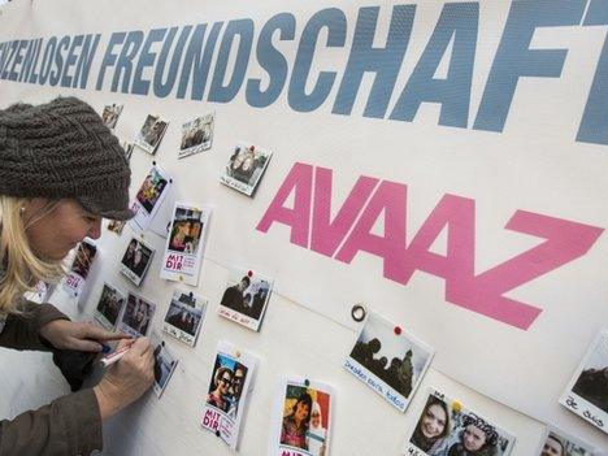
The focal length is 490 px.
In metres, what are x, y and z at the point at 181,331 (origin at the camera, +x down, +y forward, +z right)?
(0.21, 1.02, -0.25)

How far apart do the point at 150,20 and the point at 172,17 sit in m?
0.13

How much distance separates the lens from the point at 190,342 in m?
1.00

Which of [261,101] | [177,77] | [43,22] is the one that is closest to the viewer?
[261,101]

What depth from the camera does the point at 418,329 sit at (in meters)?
0.70

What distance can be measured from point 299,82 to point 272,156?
15cm

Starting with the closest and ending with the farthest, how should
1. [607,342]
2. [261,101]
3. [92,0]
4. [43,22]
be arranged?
[607,342], [261,101], [92,0], [43,22]

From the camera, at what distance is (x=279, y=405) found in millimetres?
825

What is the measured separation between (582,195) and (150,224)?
0.93 m

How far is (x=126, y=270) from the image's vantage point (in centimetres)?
122

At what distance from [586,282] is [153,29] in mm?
1282

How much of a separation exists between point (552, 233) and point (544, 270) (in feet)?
0.16

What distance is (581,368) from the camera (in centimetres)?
56

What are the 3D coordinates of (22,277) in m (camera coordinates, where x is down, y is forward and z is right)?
(0.09, 0.90, -0.50)

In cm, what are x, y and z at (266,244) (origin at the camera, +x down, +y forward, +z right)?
(3, 92, -7)

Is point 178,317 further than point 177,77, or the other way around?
point 177,77

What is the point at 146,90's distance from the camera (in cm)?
136

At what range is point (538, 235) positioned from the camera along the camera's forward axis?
24.2 inches

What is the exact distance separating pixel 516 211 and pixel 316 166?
1.18 feet

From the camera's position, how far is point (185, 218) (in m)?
1.10

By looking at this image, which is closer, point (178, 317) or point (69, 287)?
point (178, 317)

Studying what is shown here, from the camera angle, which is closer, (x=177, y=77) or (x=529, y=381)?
(x=529, y=381)

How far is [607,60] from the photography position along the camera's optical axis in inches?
23.4
